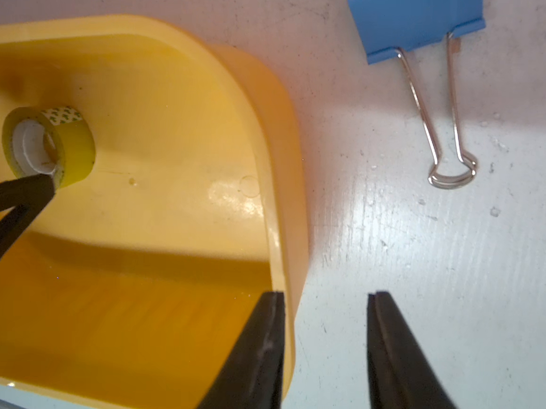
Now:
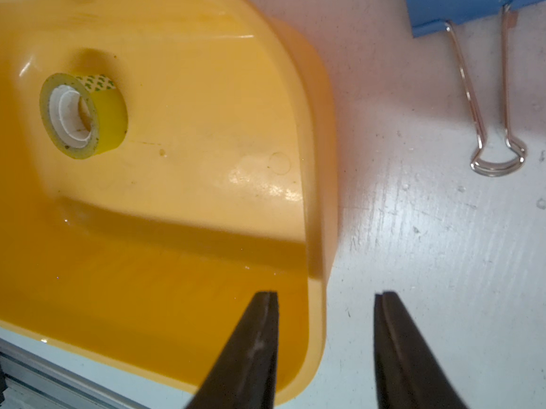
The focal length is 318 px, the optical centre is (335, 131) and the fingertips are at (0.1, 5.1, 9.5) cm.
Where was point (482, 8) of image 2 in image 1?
[428, 36]
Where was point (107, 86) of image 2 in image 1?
[73, 118]
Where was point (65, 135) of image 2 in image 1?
[30, 170]
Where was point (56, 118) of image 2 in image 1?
[20, 152]
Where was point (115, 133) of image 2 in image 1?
[82, 165]
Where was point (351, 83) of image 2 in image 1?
[314, 107]
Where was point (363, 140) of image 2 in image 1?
[329, 160]
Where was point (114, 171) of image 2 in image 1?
[82, 202]
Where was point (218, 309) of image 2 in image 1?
[192, 336]
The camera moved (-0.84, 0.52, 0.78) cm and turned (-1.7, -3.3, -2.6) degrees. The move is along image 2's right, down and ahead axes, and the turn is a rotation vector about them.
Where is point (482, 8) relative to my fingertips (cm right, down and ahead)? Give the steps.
In image 1: (428, 36)
Lens distortion: small
Without the rotation = (428, 36) rotated by (1.7, 3.3, 2.6) degrees = (454, 29)
Parallax in x = 454 − 482 = -28 px
Pixels from centre = 454 − 335 = 119 px
Depth = (focal length × move right − pixels from centre × move ahead) / parallax = (318 × (-0.84) − 119 × 0.78) / (-28) = (-267.12 − 92.82) / (-28) = -359.94 / (-28) = 12.9 cm
Right of the camera ≈ 6.0 cm
Down from the camera ≈ -4.7 cm
Offset = (right, down, depth) − fingertips = (6.0, -4.7, 12.9) − (0.1, 5.1, 9.5) = (5.9, -9.8, 3.4) cm
Would the fingertips close on that exact spot? no
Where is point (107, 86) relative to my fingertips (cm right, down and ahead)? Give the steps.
In image 1: (73, 118)
Lens distortion: small, but non-square pixels can throw off triangulation
Depth ≈ 18.7 cm
Right of the camera ≈ -13.5 cm
Down from the camera ≈ -2.4 cm
Offset = (right, down, depth) − fingertips = (-13.5, -2.4, 18.7) − (0.1, 5.1, 9.5) = (-13.6, -7.5, 9.2) cm
Would the fingertips close on that exact spot? no
